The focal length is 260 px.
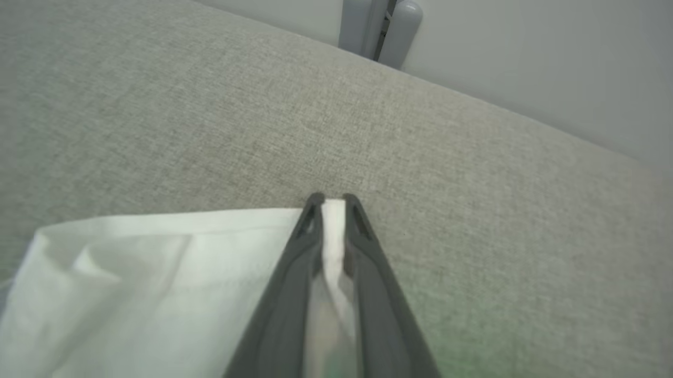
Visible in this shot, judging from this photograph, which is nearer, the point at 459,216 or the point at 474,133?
the point at 459,216

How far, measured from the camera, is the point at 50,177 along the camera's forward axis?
8.8 centimetres

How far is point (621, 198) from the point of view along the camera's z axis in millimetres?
140

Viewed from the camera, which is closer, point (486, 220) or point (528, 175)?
point (486, 220)

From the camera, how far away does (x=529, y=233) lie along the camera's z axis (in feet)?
0.376

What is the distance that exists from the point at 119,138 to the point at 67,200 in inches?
1.12

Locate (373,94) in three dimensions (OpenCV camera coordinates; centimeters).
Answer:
(2.0, -4.8, 13.5)

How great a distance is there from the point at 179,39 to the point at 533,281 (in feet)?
0.666

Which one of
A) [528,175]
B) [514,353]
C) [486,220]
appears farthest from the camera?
[528,175]

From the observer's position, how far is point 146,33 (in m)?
0.129

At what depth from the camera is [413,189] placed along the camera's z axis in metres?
0.114

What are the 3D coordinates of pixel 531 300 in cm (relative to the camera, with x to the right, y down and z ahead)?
(8.0, 4.7, 10.1)

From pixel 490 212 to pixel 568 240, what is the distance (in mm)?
42

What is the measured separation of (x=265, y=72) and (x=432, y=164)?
0.095 metres

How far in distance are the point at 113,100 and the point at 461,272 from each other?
0.161 m

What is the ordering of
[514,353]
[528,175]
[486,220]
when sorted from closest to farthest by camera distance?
[514,353], [486,220], [528,175]

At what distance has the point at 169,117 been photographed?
0.349ft

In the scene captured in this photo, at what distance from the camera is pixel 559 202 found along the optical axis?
12.8 cm

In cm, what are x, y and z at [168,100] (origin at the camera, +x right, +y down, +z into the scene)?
(-7.2, -3.7, 11.0)

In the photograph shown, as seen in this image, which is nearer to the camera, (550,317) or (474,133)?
(550,317)

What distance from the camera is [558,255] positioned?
0.112 m

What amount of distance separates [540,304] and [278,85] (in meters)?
0.151

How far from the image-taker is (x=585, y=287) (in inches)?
4.25
